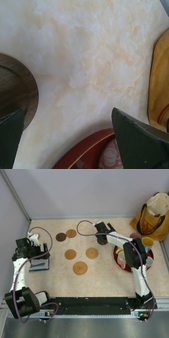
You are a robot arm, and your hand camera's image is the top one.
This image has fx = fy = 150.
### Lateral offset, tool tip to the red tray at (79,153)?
14 millimetres right

